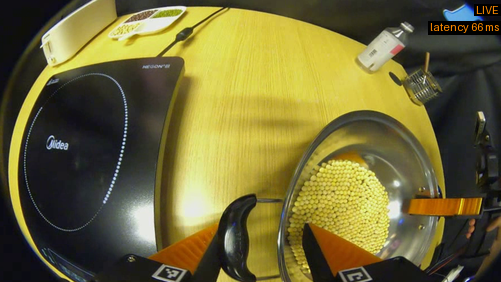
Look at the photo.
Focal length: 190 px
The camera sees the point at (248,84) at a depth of 0.24 metres.
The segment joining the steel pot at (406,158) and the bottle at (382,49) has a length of 0.26 metres.
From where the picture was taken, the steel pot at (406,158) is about 0.18 metres away.
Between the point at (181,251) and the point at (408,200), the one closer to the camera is the point at (181,251).
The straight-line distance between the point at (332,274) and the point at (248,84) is 0.25 metres.
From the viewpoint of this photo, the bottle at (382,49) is 0.25 metres away.
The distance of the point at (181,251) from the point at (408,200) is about 0.30 metres.
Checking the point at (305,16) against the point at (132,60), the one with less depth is the point at (132,60).
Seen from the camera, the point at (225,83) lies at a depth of 0.23 metres.
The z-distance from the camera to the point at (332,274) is 0.06 metres.
